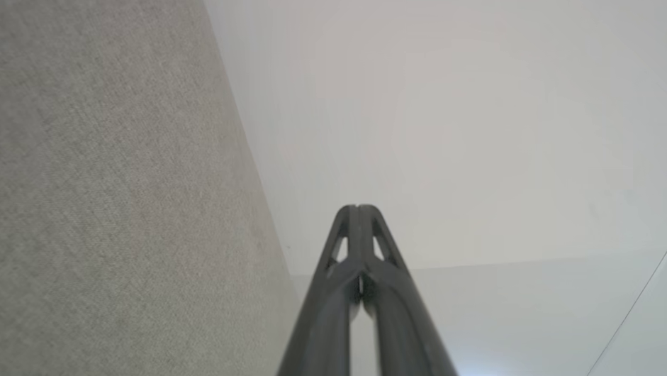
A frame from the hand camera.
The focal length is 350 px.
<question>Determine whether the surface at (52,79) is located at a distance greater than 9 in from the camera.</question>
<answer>No.</answer>
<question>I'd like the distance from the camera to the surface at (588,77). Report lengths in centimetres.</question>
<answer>46.1</answer>
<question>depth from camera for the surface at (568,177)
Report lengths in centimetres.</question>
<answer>56.5</answer>
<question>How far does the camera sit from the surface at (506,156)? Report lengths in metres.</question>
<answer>0.556</answer>
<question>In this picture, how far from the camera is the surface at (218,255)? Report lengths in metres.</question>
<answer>0.318</answer>
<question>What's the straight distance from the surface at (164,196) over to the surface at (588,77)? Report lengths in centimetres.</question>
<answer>55.6</answer>
